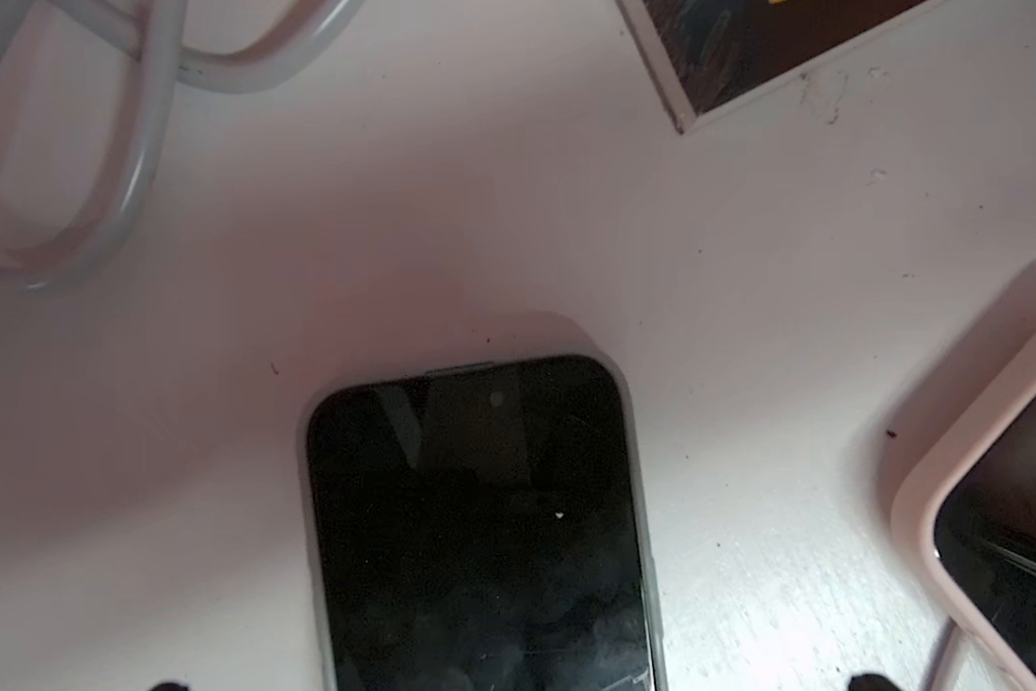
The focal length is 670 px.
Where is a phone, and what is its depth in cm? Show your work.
Location: (477, 524)
Edge pixels: (330, 677), (652, 638)
Span in the image = sqrt((652 - 330)**2 + (677 - 638)**2) = 324 px
True span ~ 7.3 cm
Distance from the camera = focal length * true span / span in the image = 670 * 7.3 / 324 = 15.1 cm
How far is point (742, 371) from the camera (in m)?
0.161
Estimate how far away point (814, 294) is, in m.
0.162
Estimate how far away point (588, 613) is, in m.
0.148
